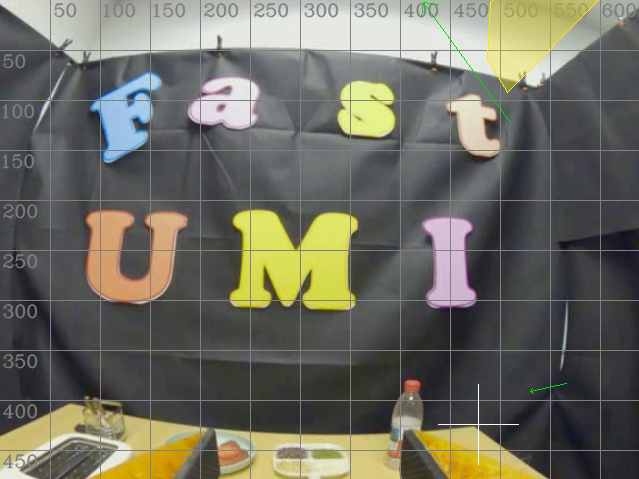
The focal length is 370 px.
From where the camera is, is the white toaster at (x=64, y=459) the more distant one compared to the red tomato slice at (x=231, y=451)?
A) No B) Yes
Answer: A
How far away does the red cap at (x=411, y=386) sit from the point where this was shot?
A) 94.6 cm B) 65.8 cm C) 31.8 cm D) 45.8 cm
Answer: B
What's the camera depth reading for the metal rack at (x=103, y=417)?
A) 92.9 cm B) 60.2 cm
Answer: B
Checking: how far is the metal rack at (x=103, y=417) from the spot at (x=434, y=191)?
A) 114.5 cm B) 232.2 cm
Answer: A
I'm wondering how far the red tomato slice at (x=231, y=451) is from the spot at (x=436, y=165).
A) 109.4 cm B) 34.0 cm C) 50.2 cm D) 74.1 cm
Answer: A
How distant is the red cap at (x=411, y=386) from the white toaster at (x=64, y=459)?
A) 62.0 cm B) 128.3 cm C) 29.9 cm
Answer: A
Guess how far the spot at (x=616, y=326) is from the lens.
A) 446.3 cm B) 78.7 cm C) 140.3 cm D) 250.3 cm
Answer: B
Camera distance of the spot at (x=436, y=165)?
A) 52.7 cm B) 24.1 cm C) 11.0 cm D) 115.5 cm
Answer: D
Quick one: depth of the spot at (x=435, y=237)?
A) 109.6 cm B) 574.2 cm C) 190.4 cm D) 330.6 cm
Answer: A
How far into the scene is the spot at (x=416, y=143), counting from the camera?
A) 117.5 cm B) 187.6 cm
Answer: A
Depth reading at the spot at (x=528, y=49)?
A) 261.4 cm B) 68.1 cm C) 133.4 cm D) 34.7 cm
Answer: C
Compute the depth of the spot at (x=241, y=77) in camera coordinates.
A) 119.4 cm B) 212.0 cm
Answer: A
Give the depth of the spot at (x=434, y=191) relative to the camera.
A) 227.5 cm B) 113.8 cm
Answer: B
